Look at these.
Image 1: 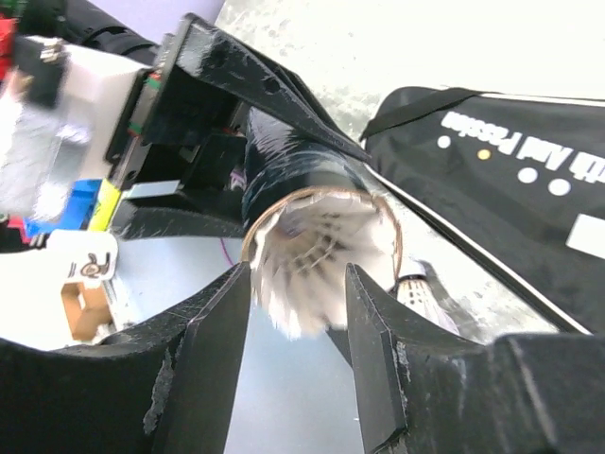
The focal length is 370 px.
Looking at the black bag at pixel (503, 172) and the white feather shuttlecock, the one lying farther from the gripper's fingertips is the black bag.
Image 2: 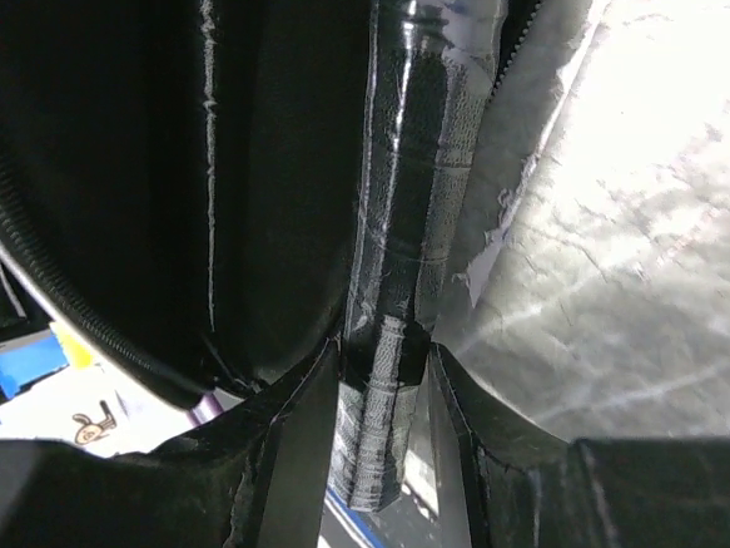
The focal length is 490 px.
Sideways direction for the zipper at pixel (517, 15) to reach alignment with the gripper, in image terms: left.
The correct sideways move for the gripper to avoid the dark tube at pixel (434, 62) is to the left.
